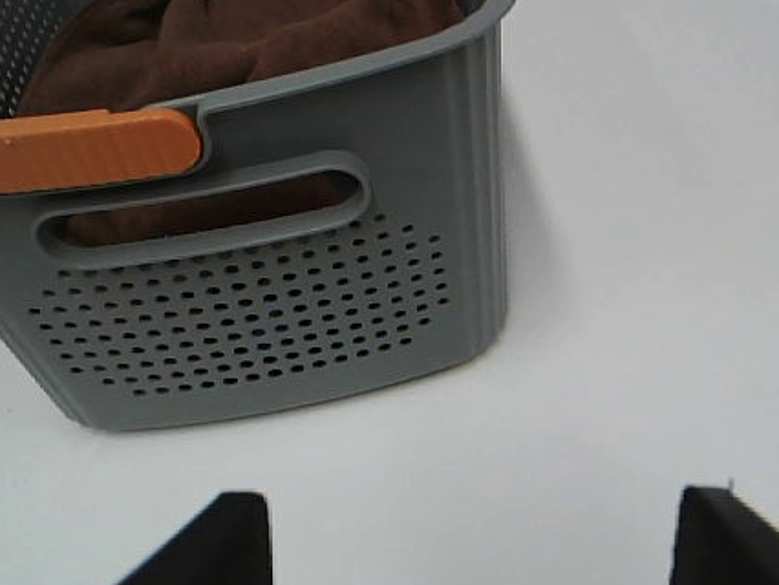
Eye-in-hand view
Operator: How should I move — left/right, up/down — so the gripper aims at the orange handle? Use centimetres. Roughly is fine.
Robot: 14 to the left; 2 up
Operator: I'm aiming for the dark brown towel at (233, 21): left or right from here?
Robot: left
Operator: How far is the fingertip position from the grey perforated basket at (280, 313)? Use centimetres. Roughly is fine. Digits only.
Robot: 28
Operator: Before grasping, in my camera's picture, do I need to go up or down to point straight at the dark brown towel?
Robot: up
